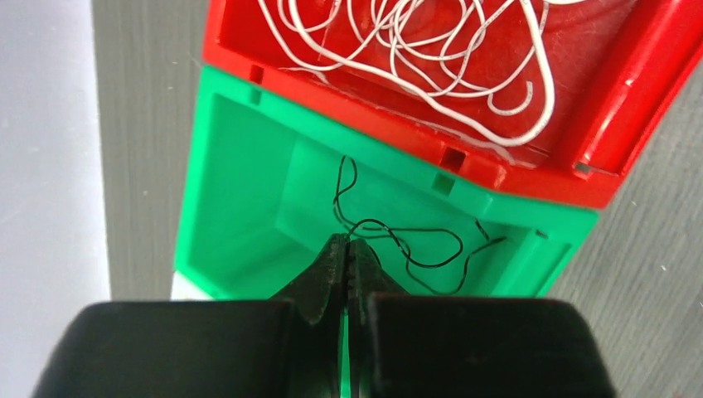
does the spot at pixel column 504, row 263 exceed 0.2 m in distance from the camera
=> No
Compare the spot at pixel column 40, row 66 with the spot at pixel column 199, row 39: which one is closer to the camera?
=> The spot at pixel column 199, row 39
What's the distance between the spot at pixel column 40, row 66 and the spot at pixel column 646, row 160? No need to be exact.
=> Roughly 0.45 m
